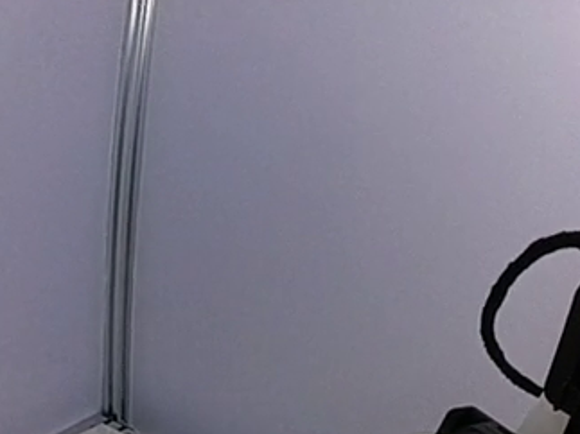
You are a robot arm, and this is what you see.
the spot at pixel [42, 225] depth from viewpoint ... 770 millimeters
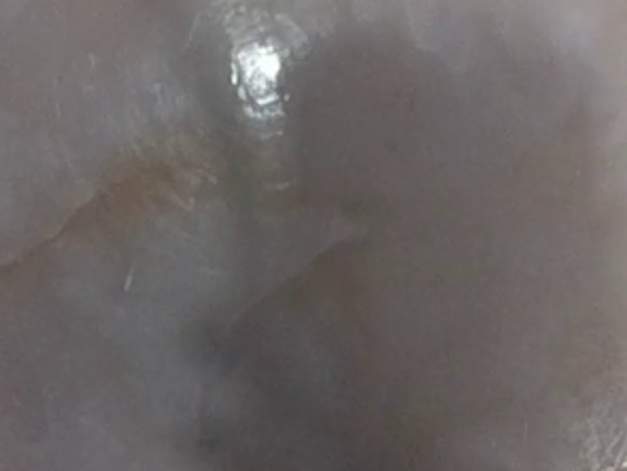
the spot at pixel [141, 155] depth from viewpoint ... 87 millimeters
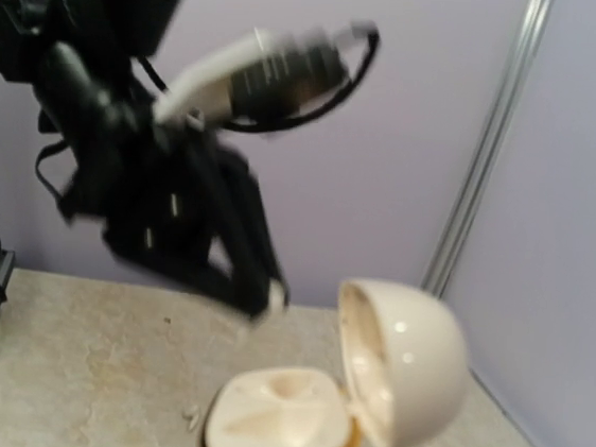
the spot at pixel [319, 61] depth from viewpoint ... 240 millimeters
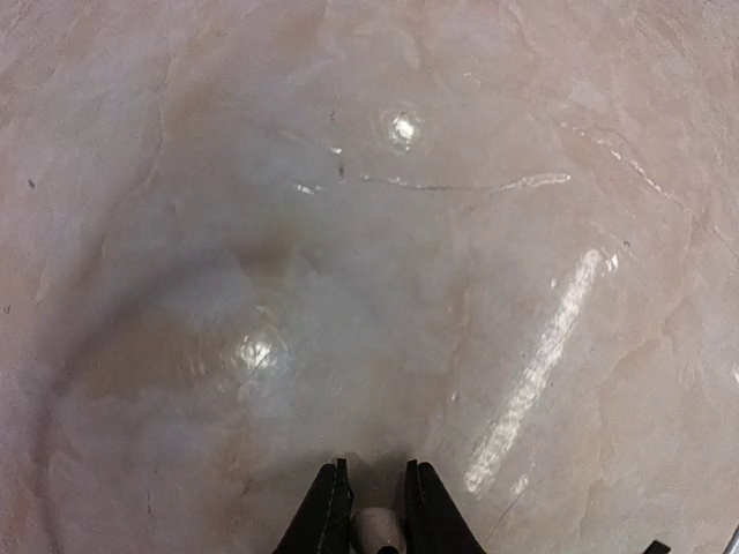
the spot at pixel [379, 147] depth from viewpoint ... 113 millimeters
